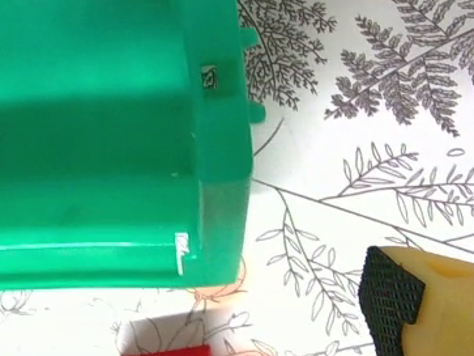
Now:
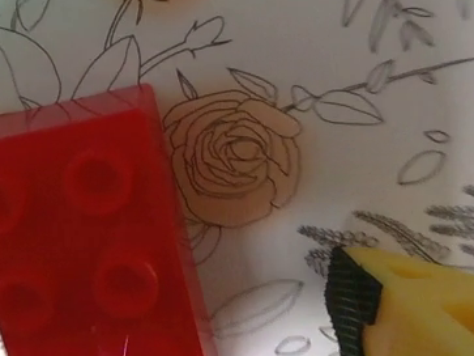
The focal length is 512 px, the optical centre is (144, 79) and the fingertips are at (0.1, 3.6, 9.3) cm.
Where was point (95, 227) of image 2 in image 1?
out of view
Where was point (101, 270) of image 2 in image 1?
out of view
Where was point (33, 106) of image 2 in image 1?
[145, 353]
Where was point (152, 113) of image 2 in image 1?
out of view
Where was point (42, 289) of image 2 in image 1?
out of view
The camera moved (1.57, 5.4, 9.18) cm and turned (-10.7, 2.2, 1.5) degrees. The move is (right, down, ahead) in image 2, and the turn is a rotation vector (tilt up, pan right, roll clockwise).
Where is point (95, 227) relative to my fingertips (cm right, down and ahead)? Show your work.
In image 1: out of view, so can't triangulate
Depth ≈ 7.6 cm
Right of the camera = (x - centre x) * depth / focal length = (95 - 144) * 7.6 / 512 = -0.7 cm
Down from the camera = (y - centre y) * depth / focal length = (227 - 79) * 7.6 / 512 = 2.2 cm
Offset = (right, down, depth) - fingertips = (-0.7, 2.2, 7.6) - (0.1, 3.6, 9.3) = (-0.8, -1.4, -1.7) cm
Would closing now pinch that exact spot? no
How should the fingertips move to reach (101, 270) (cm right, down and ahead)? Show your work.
In image 1: out of view, so can't triangulate
Depth ≈ 7.6 cm
Right of the camera = (x - centre x) * depth / focal length = (101 - 144) * 7.6 / 512 = -0.6 cm
Down from the camera = (y - centre y) * depth / focal length = (270 - 79) * 7.6 / 512 = 2.8 cm
Offset = (right, down, depth) - fingertips = (-0.6, 2.8, 7.6) - (0.1, 3.6, 9.3) = (-0.7, -0.8, -1.7) cm
Would closing now pinch that exact spot? maybe
